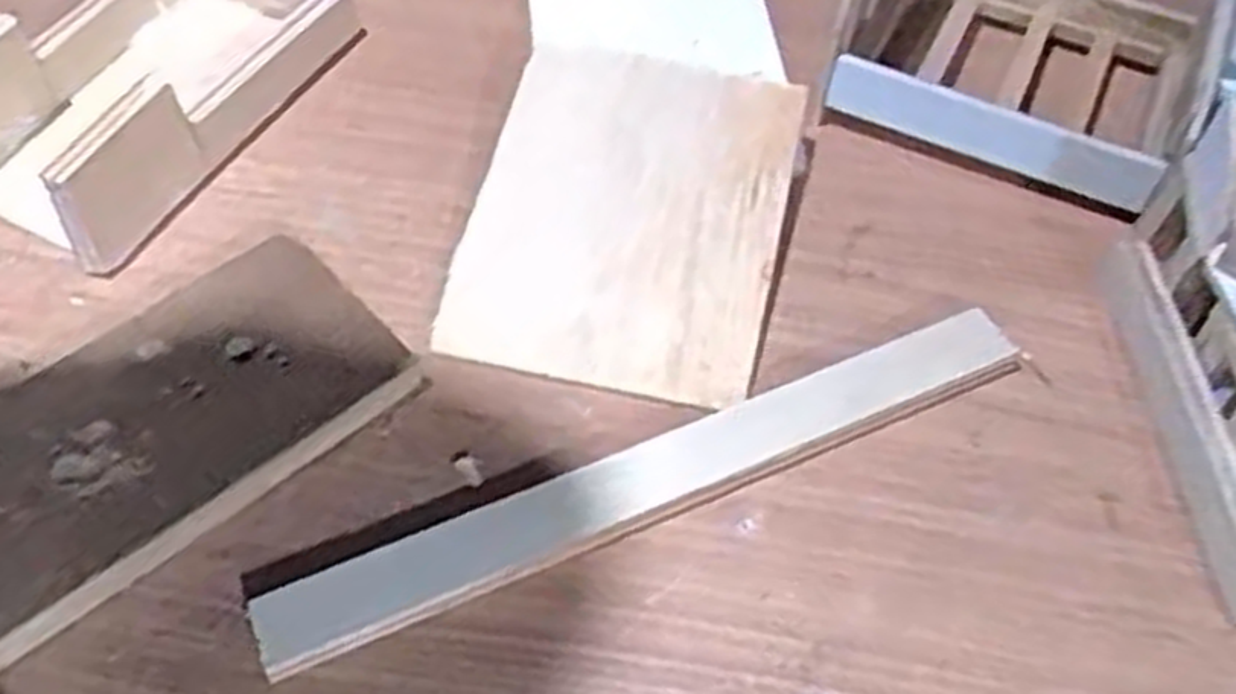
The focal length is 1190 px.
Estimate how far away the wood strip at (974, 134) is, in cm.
55.7
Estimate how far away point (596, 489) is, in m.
0.461
